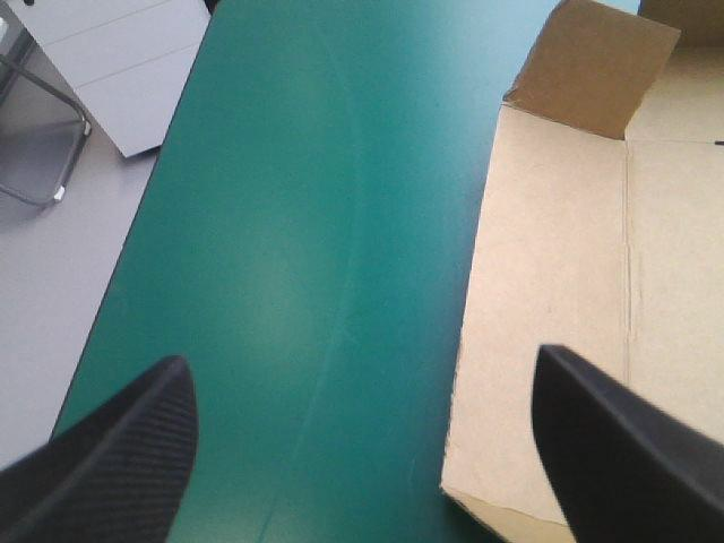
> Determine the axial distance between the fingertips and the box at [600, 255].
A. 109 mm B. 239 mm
B. 239 mm
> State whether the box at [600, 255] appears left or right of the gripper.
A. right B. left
A. right
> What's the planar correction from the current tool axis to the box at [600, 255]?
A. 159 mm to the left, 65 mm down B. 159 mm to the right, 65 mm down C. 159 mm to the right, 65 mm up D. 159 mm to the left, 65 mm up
B. 159 mm to the right, 65 mm down
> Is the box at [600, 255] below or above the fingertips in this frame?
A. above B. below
A. above
